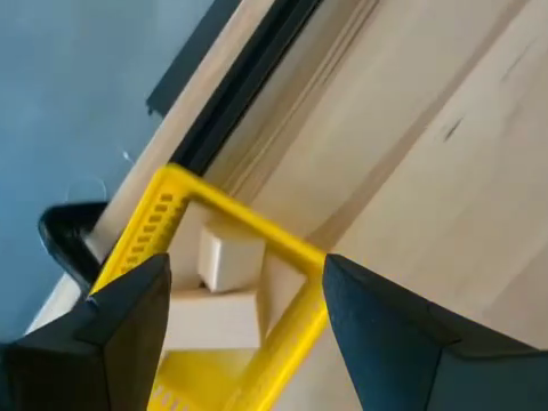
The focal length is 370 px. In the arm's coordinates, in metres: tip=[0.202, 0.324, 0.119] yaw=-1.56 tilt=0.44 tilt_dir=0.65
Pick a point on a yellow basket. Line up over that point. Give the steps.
Yellow basket: pixel (206, 380)
Going straight down, the gripper lands at: (284, 246)
Offset right in the picture ~ -0.058 m
Offset up in the picture ~ -0.098 m
Picture right, in the arm's axes = (cos(yaw), sin(yaw)) = (cos(-1.56), sin(-1.56)) = (0.011, -1.000)
Picture up, in the arm's axes = (-sin(yaw), cos(yaw)) = (1.000, 0.011)
Move = offset right * picture right + offset up * picture up = -0.058 * (0.011, -1.000) + (-0.098) * (1.000, 0.011) = (-0.099, 0.057) m
Goal = tip + move = (0.202, 0.324) + (-0.099, 0.057) = (0.103, 0.381) m
Length of the move = sqrt((-0.099)**2 + 0.057**2) = 0.114 m
Lined up before the move (within 0.02 m)? 0.114 >= 0.02, so no
